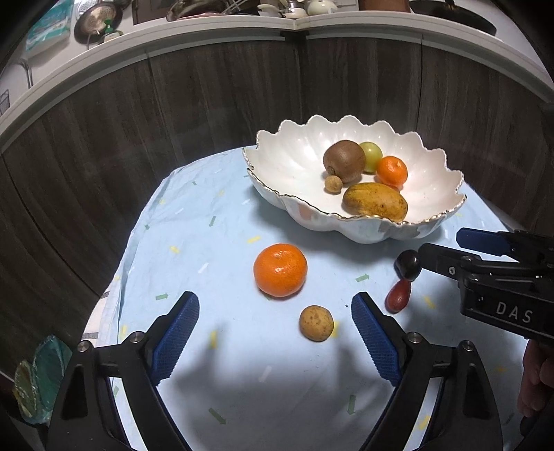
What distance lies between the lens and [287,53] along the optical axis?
1.534ft

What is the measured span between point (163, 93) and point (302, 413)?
0.561 m

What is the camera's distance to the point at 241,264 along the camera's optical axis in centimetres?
20.8

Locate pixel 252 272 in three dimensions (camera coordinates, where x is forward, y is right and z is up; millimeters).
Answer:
(201, -22, -34)

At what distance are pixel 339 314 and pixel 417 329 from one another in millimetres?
73

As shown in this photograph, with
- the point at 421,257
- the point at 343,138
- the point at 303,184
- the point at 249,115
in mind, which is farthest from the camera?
the point at 249,115

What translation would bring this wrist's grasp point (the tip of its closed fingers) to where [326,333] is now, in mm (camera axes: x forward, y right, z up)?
(9, 37, -35)

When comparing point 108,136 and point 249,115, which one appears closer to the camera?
point 108,136

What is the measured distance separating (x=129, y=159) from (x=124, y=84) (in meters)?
0.174

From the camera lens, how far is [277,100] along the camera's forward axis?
21.69 inches

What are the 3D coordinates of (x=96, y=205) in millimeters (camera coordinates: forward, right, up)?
(360, -411, 71)

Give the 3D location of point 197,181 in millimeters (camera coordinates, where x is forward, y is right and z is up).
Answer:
(335, -131, 93)

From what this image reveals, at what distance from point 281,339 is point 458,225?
0.271 meters

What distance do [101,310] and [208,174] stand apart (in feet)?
0.894

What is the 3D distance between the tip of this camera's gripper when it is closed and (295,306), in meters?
0.052

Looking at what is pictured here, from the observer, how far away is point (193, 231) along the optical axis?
24.7 cm

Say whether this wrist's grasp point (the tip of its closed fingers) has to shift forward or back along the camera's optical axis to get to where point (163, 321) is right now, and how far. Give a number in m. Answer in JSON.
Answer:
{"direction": "back", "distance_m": 0.056}

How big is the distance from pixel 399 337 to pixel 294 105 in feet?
2.319

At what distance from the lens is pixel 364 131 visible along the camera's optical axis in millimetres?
322

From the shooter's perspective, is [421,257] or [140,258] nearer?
[421,257]

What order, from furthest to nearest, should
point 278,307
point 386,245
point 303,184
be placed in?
point 303,184 → point 386,245 → point 278,307

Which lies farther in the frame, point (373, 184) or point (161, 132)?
point (161, 132)

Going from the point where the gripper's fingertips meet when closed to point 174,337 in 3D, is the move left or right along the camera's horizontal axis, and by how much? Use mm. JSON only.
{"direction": "left", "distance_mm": 41}

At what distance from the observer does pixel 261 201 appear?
279 millimetres

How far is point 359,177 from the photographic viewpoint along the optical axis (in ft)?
0.955

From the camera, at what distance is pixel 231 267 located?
20.6cm

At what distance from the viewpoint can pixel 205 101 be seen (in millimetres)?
421
